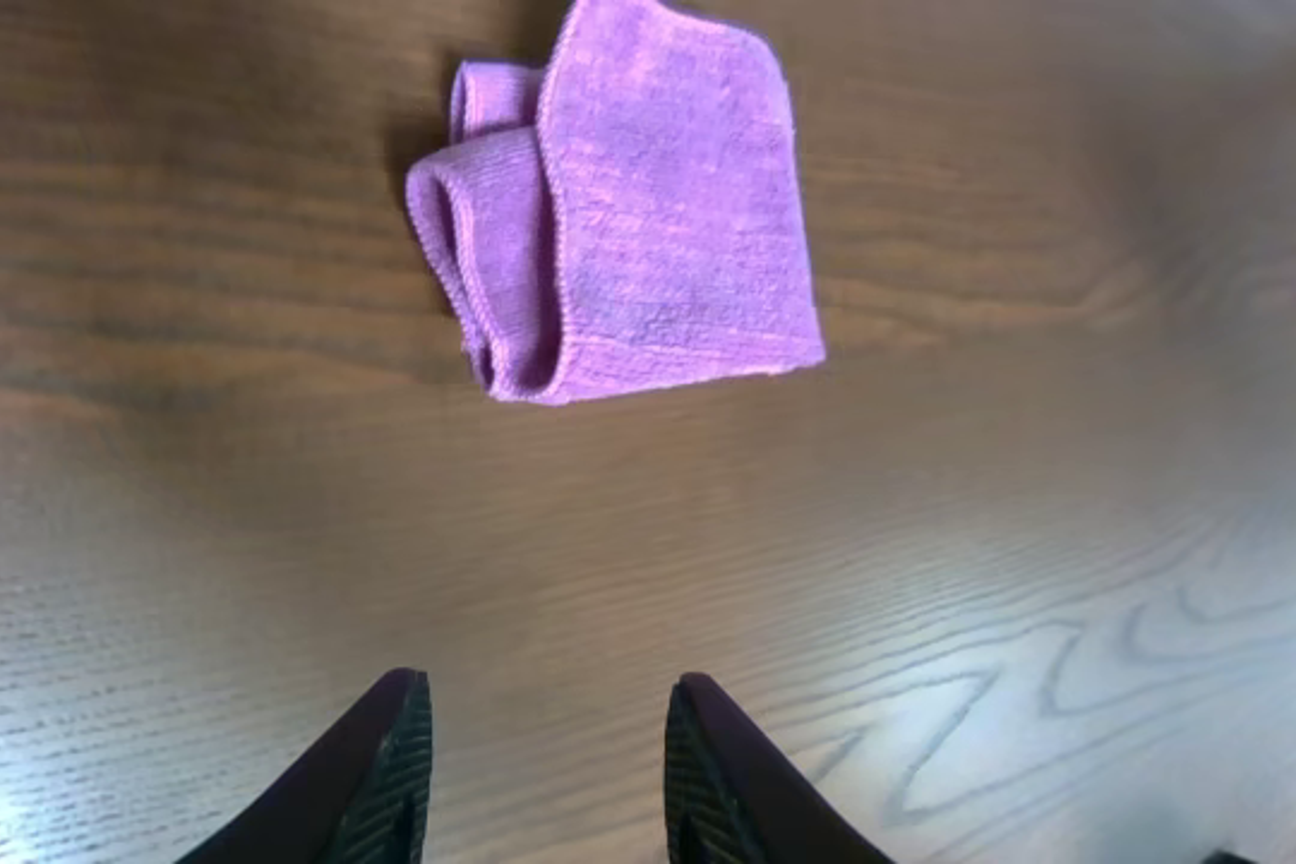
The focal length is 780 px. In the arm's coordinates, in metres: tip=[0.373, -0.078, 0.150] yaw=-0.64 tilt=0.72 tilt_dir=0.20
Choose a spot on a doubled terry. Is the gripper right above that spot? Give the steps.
Doubled terry: pixel (610, 224)
Going straight down, the gripper lands at: (269, 568)
Error right in the picture ≈ 0.092 m
Error up in the picture ≈ 0.109 m
Picture right, in the arm's axes = (cos(yaw), sin(yaw)) = (cos(-0.64), sin(-0.64)) = (0.802, -0.597)
Picture up, in the arm's axes = (-sin(yaw), cos(yaw)) = (0.597, 0.802)
Move = error right * picture right + error up * picture up = 0.092 * (0.802, -0.597) + 0.109 * (0.597, 0.802) = (0.139, 0.032) m
Goal = tip + move = (0.373, -0.078) + (0.139, 0.032) = (0.512, -0.046) m
Distance to move = sqrt(0.139^2 + 0.032^2) = 0.143 m
Lined up (within 0.02 m)? 0.143 >= 0.02, so no
